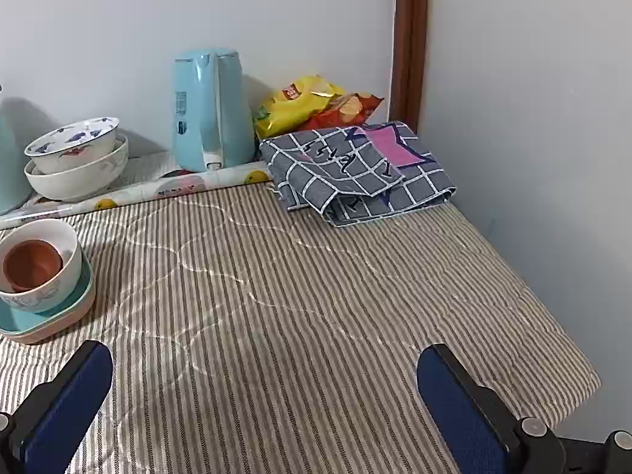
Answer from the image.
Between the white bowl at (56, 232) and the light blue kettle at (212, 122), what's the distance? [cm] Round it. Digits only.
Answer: 27
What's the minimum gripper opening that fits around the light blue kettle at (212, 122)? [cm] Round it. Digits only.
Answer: 12
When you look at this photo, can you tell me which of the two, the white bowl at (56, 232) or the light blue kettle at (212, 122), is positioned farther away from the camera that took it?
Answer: light blue kettle
